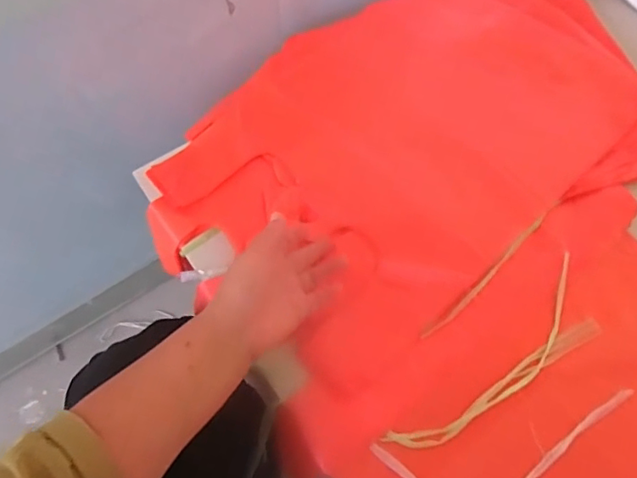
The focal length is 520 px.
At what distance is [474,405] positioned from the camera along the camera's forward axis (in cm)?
52.2

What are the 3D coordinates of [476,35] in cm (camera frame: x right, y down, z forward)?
(20.4, -26.6, 67.2)

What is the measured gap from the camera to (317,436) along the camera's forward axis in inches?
20.20

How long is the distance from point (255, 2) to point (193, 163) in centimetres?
22.6

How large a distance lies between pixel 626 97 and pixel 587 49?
7.6cm

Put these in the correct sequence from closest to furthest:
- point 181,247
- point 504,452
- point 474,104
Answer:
point 504,452
point 181,247
point 474,104

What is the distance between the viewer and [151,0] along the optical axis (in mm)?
599

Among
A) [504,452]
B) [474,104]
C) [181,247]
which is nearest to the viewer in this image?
[504,452]

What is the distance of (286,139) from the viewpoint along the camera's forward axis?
0.634 meters

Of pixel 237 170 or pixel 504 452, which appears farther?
pixel 237 170

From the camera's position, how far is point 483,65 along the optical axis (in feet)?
2.153

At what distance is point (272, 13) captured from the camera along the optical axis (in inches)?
26.76

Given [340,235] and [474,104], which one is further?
[474,104]

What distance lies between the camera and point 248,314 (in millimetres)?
436

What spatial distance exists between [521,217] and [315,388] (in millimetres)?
300

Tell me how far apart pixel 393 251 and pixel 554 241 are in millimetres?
185

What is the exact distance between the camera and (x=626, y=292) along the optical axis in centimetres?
58.2

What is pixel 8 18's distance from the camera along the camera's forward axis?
53.9 centimetres

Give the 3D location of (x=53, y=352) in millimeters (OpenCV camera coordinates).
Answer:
(-477, 202, 914)

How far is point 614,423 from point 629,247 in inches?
7.63

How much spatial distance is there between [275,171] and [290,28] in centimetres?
24.9

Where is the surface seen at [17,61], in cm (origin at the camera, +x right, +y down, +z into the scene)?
(-36.6, -21.6, 59.8)

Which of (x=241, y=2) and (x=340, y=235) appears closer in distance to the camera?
(x=340, y=235)
